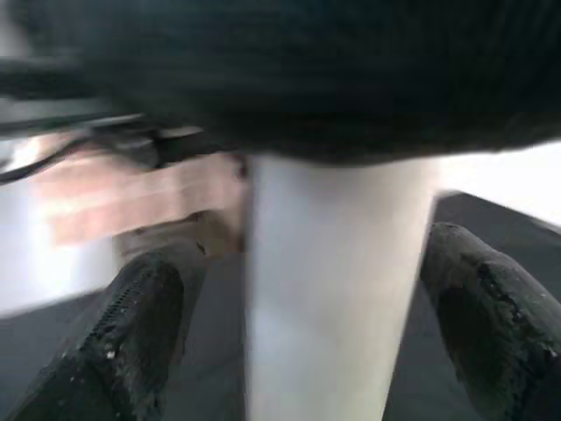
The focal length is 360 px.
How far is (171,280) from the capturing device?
0.077m

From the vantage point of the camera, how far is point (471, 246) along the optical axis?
0.257 ft

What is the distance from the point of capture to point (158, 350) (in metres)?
0.069

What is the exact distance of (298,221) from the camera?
0.068 metres

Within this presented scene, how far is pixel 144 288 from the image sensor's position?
69 mm

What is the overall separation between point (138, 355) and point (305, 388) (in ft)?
0.131

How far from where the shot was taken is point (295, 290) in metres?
0.074

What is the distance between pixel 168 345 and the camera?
7.3 cm

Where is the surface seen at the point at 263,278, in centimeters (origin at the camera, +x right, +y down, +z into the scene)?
(-0.4, 1.6, 7.6)

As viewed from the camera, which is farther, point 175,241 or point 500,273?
point 175,241

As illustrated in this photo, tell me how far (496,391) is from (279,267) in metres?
0.044

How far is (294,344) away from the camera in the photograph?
78 mm

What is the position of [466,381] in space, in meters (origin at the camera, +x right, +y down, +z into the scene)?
(0.036, 0.034, 0.068)

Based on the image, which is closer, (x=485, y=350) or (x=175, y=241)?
(x=485, y=350)

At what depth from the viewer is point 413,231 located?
0.220 feet

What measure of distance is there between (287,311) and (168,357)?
26 millimetres

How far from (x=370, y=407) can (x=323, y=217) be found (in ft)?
0.168

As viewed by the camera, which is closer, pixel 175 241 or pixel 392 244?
pixel 392 244

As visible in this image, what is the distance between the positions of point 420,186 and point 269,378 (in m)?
0.056

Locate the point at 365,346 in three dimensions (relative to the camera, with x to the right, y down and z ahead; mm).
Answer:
(18, 30, 76)
